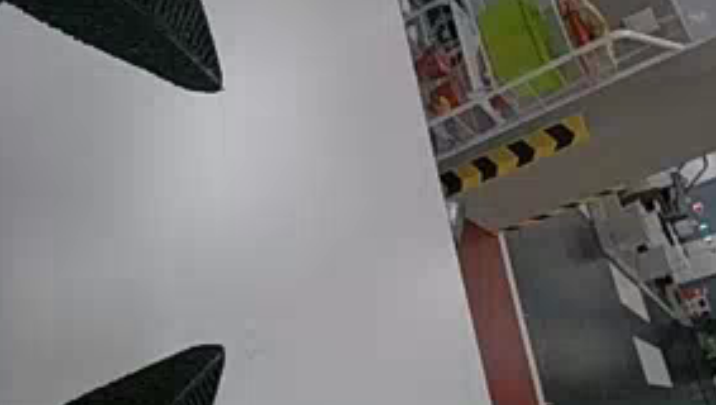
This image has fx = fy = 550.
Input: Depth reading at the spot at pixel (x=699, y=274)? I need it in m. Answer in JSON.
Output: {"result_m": 8.98}
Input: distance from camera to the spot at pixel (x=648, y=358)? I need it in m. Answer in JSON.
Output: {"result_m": 6.15}
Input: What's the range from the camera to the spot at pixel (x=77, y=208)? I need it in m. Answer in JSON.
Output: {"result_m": 0.29}
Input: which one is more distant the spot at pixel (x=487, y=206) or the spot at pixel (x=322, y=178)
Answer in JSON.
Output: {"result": "spot at pixel (x=487, y=206)"}
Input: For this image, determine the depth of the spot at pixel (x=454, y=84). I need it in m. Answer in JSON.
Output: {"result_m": 2.01}
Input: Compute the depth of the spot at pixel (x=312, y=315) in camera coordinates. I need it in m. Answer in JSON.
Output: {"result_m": 0.39}
